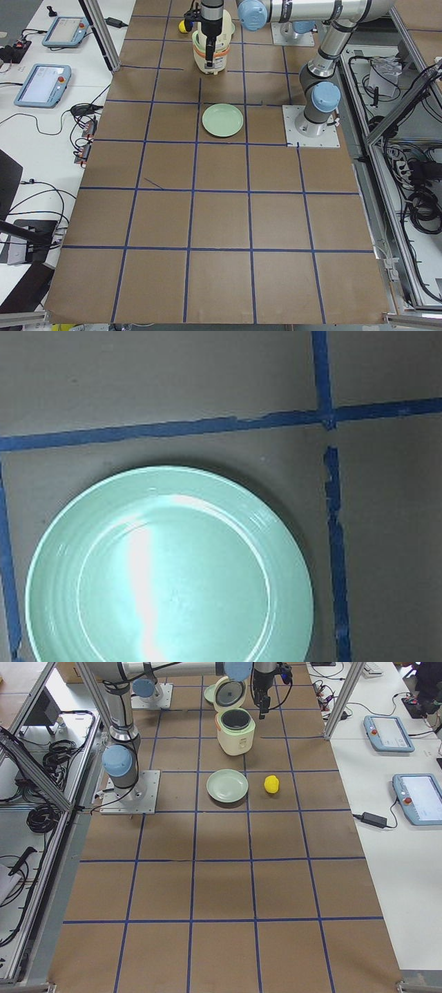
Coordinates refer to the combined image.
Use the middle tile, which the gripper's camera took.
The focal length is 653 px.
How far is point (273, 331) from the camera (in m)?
0.459
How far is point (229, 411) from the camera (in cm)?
46.7
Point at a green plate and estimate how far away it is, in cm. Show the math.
Position in the image: (171, 604)
Opposite edges: (25, 606), (312, 606)
Size in pixels = 312 - 25 = 287 px
Real size ≈ 20.8 cm
Distance = focal length · real size / size in pixels = 653 · 20.8 / 287 = 47.3 cm
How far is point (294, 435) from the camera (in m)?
0.467
